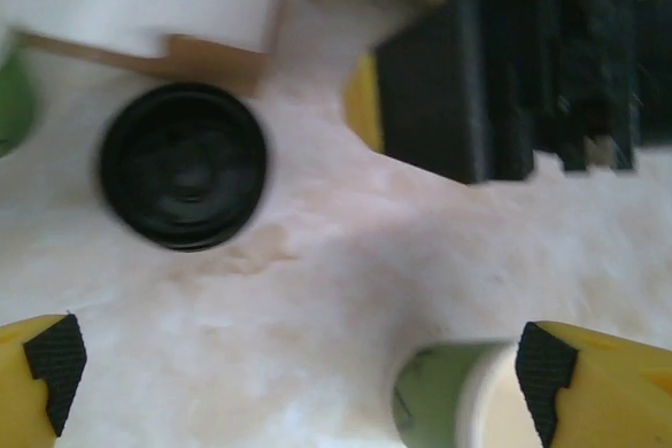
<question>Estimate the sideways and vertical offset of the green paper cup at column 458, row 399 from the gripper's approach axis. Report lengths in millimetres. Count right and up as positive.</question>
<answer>[66, -94]</answer>
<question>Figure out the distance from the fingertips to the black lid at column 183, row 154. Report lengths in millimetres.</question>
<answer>183</answer>
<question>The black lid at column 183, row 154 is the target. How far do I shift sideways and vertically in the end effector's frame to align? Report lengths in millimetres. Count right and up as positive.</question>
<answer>[-67, -30]</answer>
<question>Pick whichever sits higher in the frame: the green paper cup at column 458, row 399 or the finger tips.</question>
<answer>the finger tips</answer>
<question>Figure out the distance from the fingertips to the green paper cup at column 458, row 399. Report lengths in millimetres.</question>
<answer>129</answer>
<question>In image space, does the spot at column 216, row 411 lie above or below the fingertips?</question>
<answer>below</answer>
